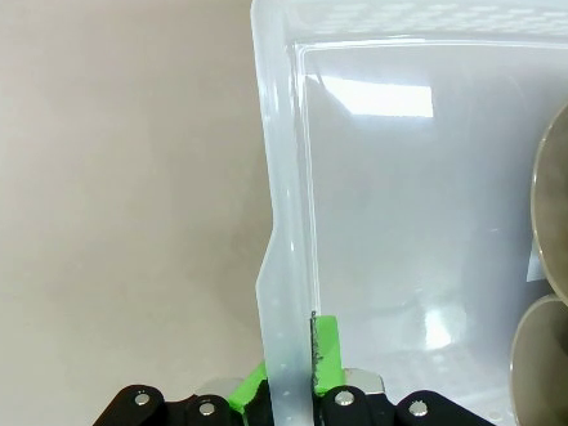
Which lies at the greater depth: the spot at pixel (446, 133) or the spot at pixel (197, 332)? -> spot at pixel (197, 332)
the spot at pixel (379, 409) vs the spot at pixel (240, 28), which is further away -> spot at pixel (240, 28)
In three-dimensional space, how far apart are the spot at pixel (197, 332) and the spot at pixel (460, 418)? [mm] Leave out the unit. -> 177
the depth at the spot at pixel (350, 83)? [mm] Leave out the unit. -> 179
How far does the camera sit from the spot at pixel (460, 418)? [mm] Leave out the unit. -> 90
Looking at this photo, what's the depth of the spot at pixel (474, 269)? [mm] Leave out the unit. -> 207
